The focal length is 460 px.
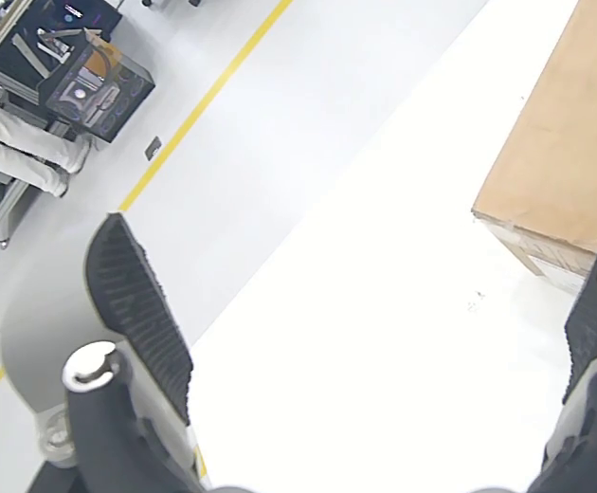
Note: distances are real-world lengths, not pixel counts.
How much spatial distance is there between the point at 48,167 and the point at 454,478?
3.155m

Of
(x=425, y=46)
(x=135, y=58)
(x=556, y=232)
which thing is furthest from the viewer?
(x=135, y=58)

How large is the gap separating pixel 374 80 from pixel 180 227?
1.050 meters

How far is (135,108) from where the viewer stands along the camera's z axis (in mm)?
2869

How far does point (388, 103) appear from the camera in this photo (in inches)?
59.66

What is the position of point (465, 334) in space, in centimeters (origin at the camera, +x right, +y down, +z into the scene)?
(17.0, 9.0, 44.8)

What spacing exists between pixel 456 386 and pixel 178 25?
3.046m

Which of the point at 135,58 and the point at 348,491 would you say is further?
the point at 135,58

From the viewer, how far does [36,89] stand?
2932 mm

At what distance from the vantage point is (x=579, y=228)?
0.253m

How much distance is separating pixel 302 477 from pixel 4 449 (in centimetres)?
241.0

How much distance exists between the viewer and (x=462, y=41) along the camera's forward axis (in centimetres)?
56.4

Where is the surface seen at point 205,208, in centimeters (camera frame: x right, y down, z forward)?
(-39.3, -16.5, 200.0)

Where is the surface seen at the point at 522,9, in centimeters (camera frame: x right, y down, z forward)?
(27.9, -30.0, 52.1)

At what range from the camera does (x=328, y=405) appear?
52.9 centimetres

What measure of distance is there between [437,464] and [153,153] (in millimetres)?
2364

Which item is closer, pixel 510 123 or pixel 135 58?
pixel 510 123

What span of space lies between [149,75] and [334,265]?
8.955ft

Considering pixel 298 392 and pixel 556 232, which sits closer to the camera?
pixel 556 232

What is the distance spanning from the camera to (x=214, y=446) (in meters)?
0.622

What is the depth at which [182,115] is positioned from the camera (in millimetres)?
2438

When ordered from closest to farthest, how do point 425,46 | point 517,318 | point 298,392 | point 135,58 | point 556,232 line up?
point 556,232
point 517,318
point 298,392
point 425,46
point 135,58

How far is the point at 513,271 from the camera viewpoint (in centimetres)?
43.4
